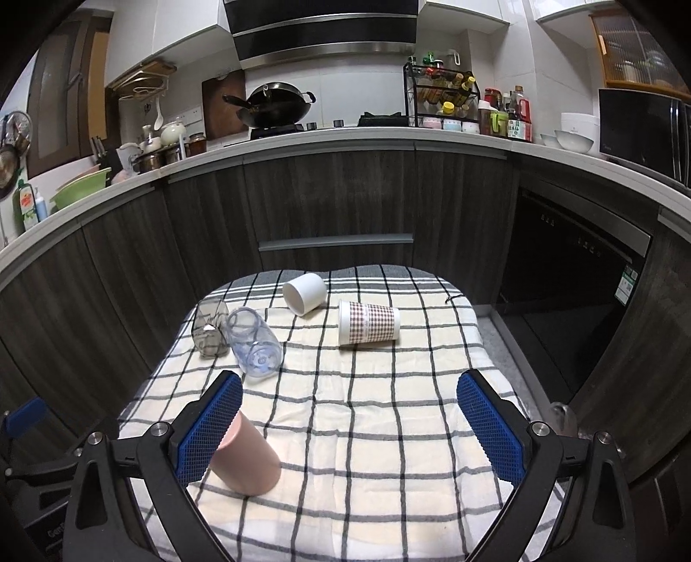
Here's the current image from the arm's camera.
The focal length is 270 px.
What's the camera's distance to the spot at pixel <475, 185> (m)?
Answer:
Around 0.825 metres.
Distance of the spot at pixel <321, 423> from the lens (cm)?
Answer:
It's about 30.6 centimetres away.
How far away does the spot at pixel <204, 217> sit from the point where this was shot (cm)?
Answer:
Somewhere near 90.3 centimetres.
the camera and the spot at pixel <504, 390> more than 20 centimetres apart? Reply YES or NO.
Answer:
YES
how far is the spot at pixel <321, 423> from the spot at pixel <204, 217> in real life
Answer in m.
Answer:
Approximately 0.927 metres.
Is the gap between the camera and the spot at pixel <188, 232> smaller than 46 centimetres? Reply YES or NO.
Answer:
NO
